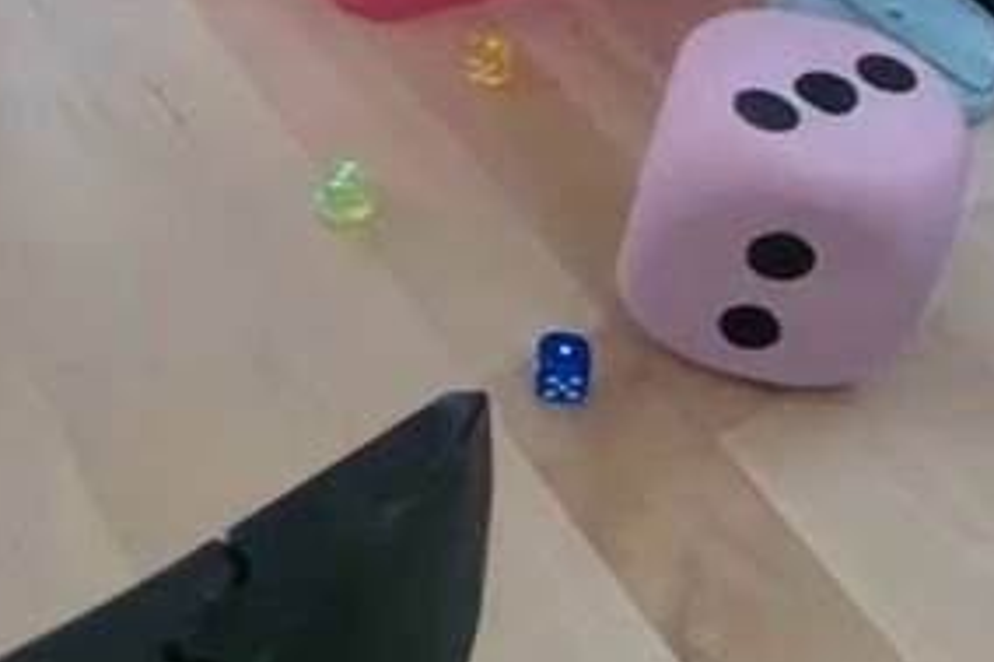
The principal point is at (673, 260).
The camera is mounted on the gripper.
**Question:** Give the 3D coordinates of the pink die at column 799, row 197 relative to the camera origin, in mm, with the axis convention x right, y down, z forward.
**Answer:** (32, -12, 275)

